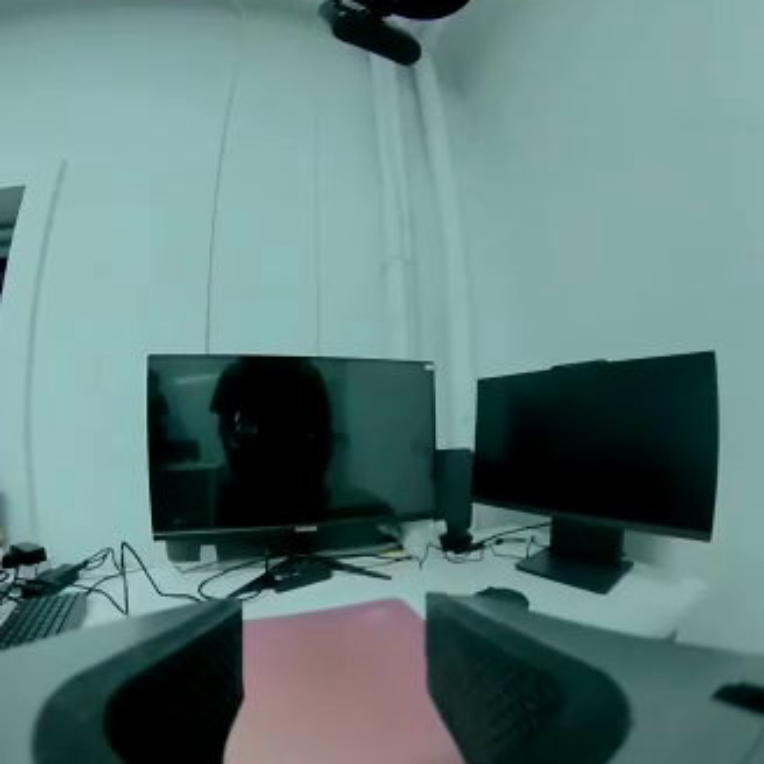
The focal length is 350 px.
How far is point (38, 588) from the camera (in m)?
0.521
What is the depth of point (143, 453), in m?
0.825
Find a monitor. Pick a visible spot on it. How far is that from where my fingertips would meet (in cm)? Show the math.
Where the fingertips would meet: at (363, 593), depth: about 11.0 cm
Monitor: at (259, 443), depth: about 69.5 cm
Ahead = object depth - fingertip depth = 69.5 - 11.0 = 58.5 cm
Right of the fingertips: about -16.9 cm
Down from the fingertips: about -3.2 cm
Distance = sqrt(ahead^2 + right^2 + down^2) = sqrt(58.5^2 + (-16.9)^2 + (-3.2)^2) = 61.0 cm
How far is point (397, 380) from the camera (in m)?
0.781
